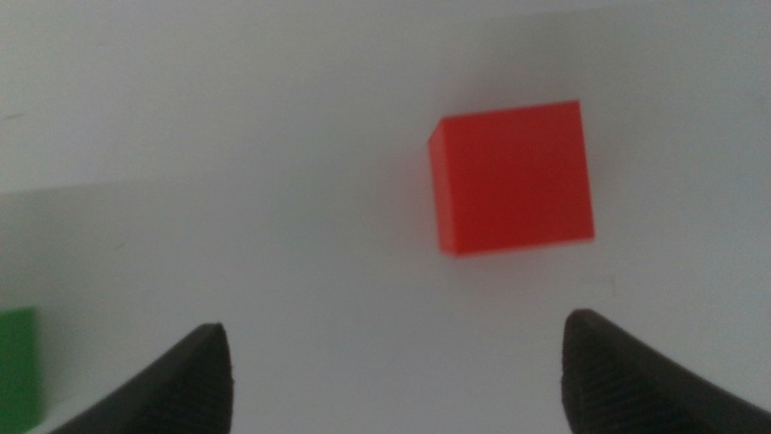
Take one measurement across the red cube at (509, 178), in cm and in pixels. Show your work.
True span ≈ 5.2 cm
Endpoints: (501, 109), (518, 249)
Span in pixels = √((518 - 501)² + (249 - 109)²) = 141 px
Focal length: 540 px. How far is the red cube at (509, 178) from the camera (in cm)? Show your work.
Depth = focal length · true span / span in pixels = 540 · 5.2 / 141 = 19.9 cm
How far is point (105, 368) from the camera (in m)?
0.245
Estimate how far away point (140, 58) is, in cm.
25.0
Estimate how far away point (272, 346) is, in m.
0.246
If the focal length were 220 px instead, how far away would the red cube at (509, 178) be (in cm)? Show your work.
Depth = focal length · true span / span in pixels = 220 · 5.2 / 141 = 8.1 cm
